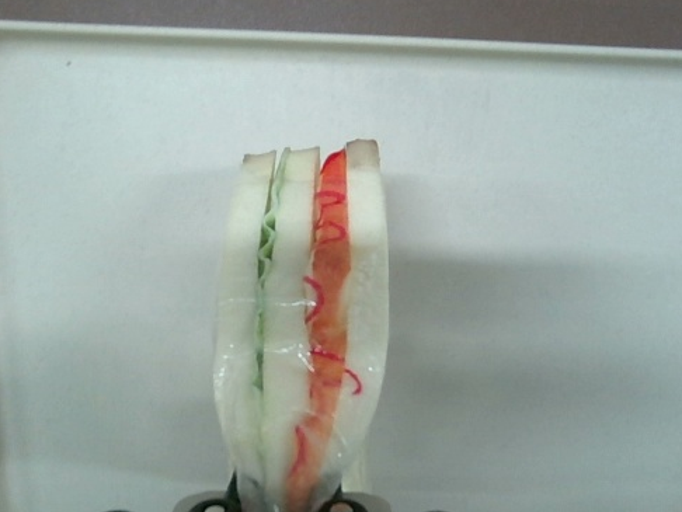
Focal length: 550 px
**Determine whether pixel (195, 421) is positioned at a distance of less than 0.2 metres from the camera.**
no

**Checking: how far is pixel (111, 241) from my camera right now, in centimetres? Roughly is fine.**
Roughly 25 centimetres from the viewpoint.

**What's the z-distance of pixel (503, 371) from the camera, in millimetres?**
Its depth is about 259 millimetres.

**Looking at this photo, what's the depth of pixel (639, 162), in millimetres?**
Its depth is about 245 millimetres.

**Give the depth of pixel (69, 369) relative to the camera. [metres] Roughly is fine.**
Estimated at 0.26 metres.

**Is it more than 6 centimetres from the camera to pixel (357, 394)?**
yes

